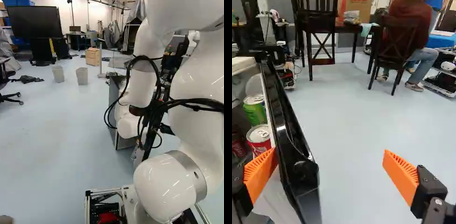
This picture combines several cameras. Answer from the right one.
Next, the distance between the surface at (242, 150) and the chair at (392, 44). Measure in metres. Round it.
1.85 metres

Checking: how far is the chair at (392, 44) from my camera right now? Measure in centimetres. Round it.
173 centimetres

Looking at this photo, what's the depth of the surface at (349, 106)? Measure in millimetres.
1688 millimetres

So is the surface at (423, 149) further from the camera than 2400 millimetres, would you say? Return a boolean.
false

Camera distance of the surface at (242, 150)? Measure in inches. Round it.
21 inches

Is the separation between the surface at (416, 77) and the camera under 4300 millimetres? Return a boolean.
true

